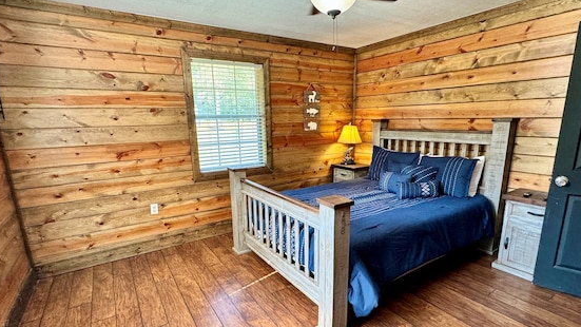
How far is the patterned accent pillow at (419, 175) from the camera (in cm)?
310.4
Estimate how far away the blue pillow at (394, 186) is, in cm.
310.7
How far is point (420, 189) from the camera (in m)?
2.98
